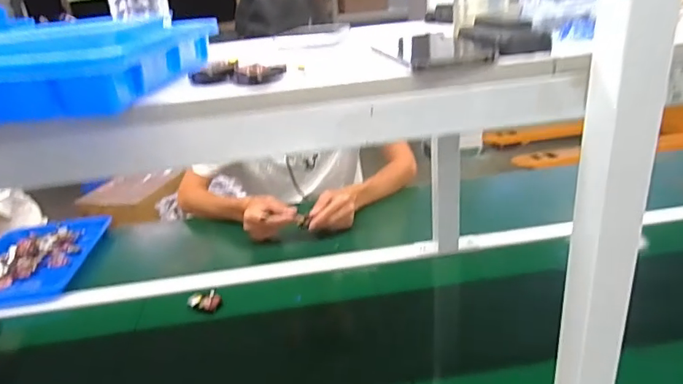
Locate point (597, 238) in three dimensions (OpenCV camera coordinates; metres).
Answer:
(0.220, 0.040, 0.424)

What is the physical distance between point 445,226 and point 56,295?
27.77 inches

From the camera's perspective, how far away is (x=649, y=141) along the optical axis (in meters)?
0.391

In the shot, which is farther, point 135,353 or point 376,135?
point 135,353

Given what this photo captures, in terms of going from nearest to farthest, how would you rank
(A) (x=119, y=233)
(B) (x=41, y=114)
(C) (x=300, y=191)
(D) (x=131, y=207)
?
(B) (x=41, y=114) → (A) (x=119, y=233) → (C) (x=300, y=191) → (D) (x=131, y=207)

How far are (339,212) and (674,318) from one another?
1.428 metres

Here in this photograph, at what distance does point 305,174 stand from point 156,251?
392 mm

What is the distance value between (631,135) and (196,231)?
0.934 m

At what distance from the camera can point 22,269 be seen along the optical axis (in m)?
0.938

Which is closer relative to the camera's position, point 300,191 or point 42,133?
point 42,133

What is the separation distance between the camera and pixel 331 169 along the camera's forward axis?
1237 mm

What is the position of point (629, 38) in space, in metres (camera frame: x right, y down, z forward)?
(0.209, -0.111, 0.359)

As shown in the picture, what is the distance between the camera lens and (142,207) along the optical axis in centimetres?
250.7

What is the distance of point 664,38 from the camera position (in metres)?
0.361

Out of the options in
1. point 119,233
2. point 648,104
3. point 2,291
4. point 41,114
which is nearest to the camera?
point 41,114

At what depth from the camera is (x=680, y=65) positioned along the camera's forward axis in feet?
1.359

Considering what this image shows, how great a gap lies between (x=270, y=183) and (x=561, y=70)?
0.910m

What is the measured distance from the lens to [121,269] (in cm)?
108.6

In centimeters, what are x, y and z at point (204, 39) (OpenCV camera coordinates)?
(-14.8, -16.4, 52.3)

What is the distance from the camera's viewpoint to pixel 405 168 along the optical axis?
1.151 m

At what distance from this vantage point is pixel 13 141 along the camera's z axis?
369 millimetres

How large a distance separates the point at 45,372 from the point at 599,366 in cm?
122.8
